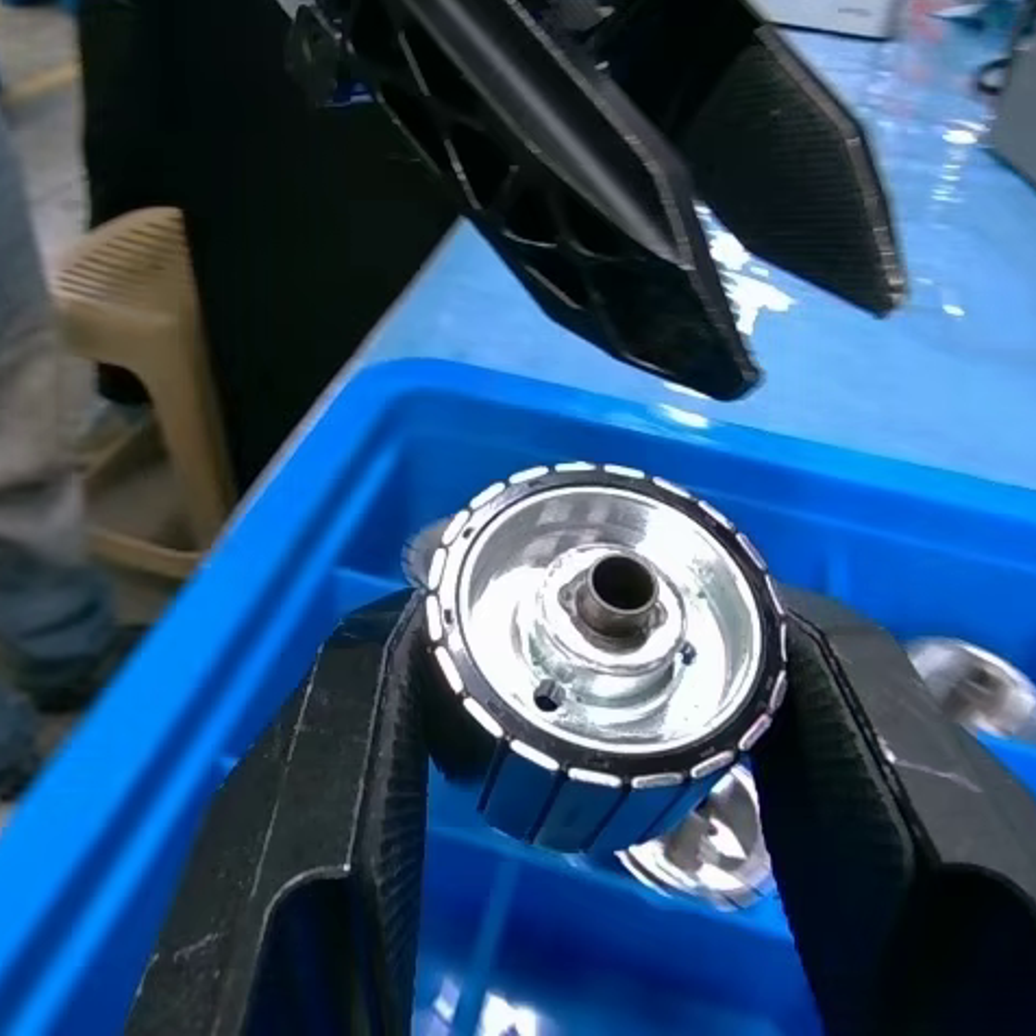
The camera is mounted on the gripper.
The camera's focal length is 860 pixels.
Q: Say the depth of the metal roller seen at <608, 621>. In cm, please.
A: From the viewpoint of this photo, the metal roller seen at <608, 621> is 8.0 centimetres away.
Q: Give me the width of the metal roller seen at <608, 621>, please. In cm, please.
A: The metal roller seen at <608, 621> measures 3.4 centimetres across.
